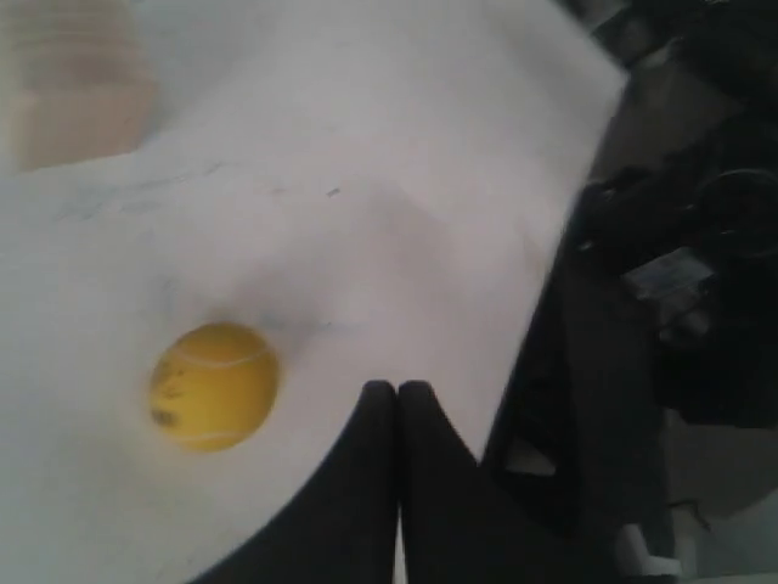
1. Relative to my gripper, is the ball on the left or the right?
left
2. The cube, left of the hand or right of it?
left
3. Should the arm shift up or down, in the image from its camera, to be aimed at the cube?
up
